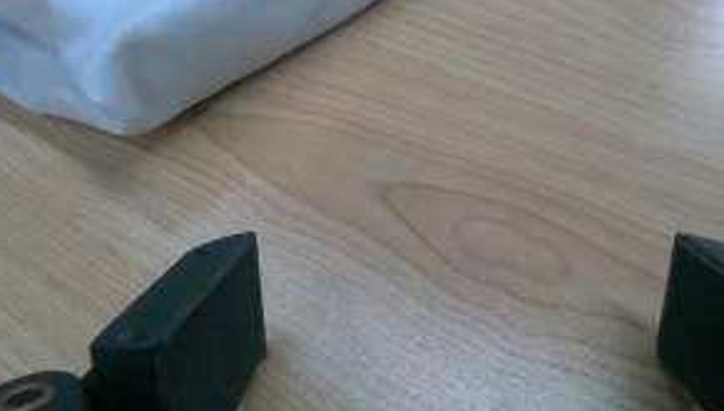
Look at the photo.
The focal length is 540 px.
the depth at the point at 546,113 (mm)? Close to 140 millimeters.
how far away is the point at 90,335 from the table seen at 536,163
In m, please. About 0.103 meters, straight-line.
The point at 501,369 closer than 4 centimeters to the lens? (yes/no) No
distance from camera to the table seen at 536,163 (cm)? Roughly 12.9 centimeters from the viewpoint.
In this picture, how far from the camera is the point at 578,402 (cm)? It's about 9.2 centimeters away.
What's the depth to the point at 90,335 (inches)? Maybe 4.3 inches.
